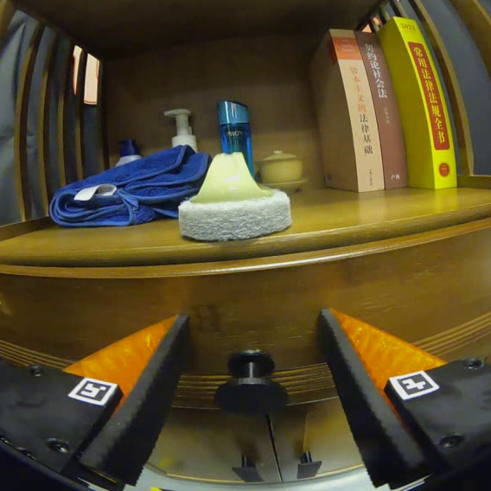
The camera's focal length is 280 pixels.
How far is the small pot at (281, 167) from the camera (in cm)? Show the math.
Real span ≈ 7.4 cm
Opposite edges: (258, 166), (302, 166)
Span in pixels = 302 - 258 = 44 px
Depth = focal length · real span / span in pixels = 280 · 7.4 / 44 = 47.1 cm
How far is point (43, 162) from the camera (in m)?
0.326
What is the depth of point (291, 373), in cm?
14.8
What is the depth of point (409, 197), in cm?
26.8
